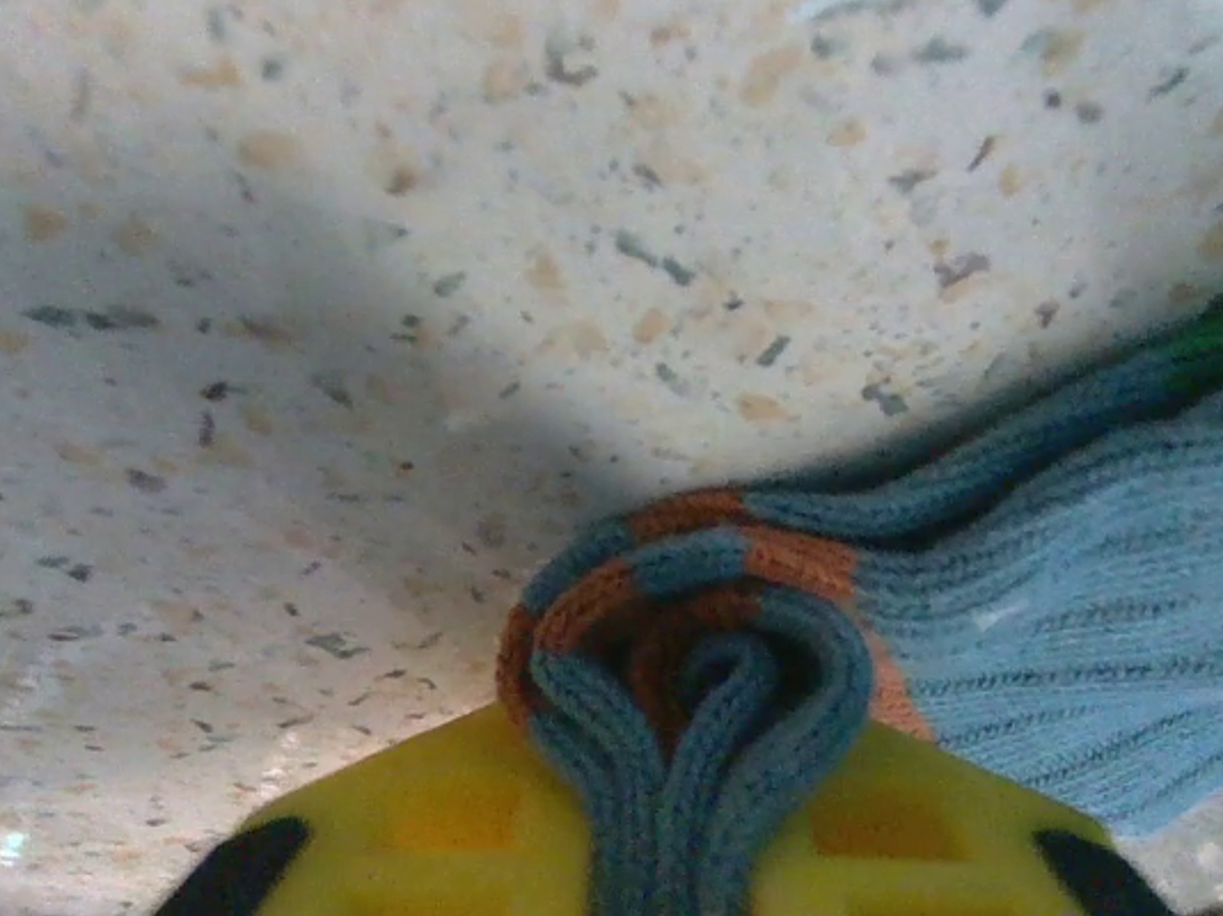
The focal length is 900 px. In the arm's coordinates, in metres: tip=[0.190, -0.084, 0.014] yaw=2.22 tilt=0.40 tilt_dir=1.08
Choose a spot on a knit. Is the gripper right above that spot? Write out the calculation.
Knit: at (1121, 596)
Spot straight below the gripper: (655, 662)
Gap right in the picture: about 0.043 m
Gap up in the picture: about 0.016 m
Picture right, in the arm's axes = (cos(yaw), sin(yaw)) = (cos(2.22), sin(2.22)) = (-0.605, 0.797)
Picture up, in the arm's axes = (-sin(yaw), cos(yaw)) = (-0.797, -0.605)
Move = gap right * picture right + gap up * picture up = 0.043 * (-0.605, 0.797) + 0.016 * (-0.797, -0.605) = (-0.039, 0.025) m
Goal = tip + move = (0.190, -0.084) + (-0.039, 0.025) = (0.151, -0.059) m
Distance to move = sqrt((-0.039)^2 + 0.025^2) = 0.046 m
Lined up (within 0.02 m)? 0.046 >= 0.02, so no
